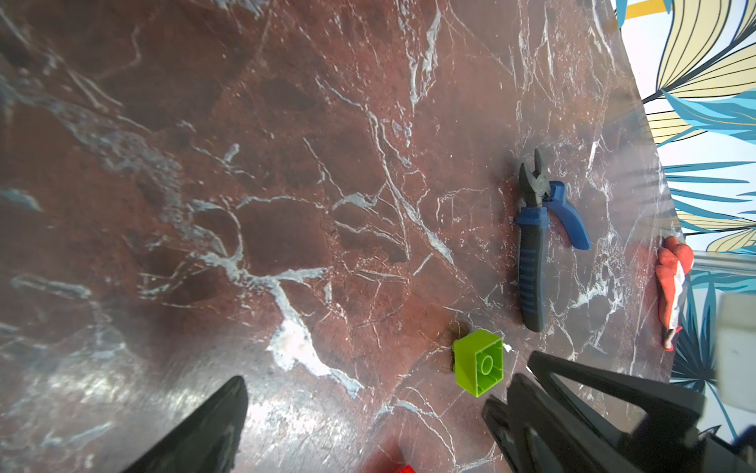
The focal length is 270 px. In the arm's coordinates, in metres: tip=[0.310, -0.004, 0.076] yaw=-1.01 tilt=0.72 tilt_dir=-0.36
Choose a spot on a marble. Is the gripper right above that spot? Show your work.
Marble: at (261, 196)
Going straight down, the gripper lands at: (315, 329)
Error right in the picture ≈ -0.025 m
Error up in the picture ≈ 0.067 m
Picture right, in the arm's axes = (cos(yaw), sin(yaw)) = (cos(-1.01), sin(-1.01)) = (0.532, -0.847)
Picture up, in the arm's axes = (-sin(yaw), cos(yaw)) = (0.847, 0.532)
Move = error right × picture right + error up × picture up = -0.025 × (0.532, -0.847) + 0.067 × (0.847, 0.532) = (0.043, 0.057) m
Target = tip + move = (0.310, -0.004) + (0.043, 0.057) = (0.353, 0.053) m
Distance to move = √(0.043² + 0.057²) = 0.071 m
Lined up (within 0.02 m)? 0.071 ≥ 0.02, so no
